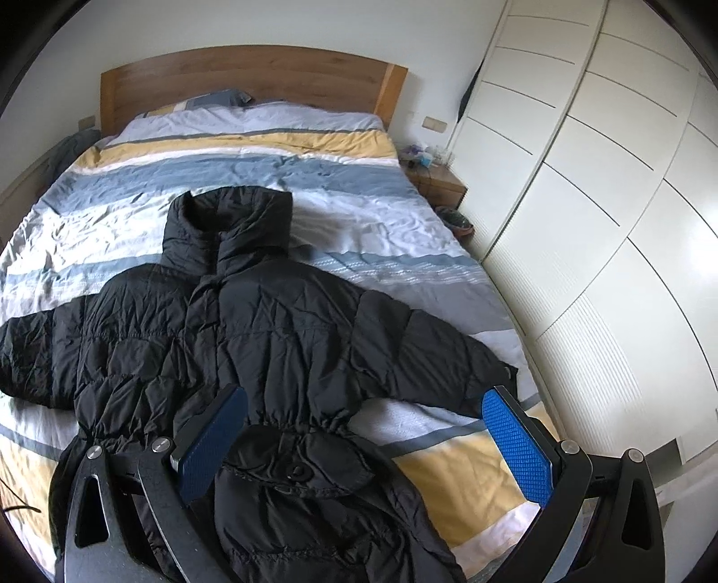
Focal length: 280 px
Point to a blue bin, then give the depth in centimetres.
no blue bin in view
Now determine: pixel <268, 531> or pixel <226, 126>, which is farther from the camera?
pixel <226, 126>
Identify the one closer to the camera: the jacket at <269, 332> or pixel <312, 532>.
pixel <312, 532>
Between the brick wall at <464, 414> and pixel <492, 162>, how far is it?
not in view
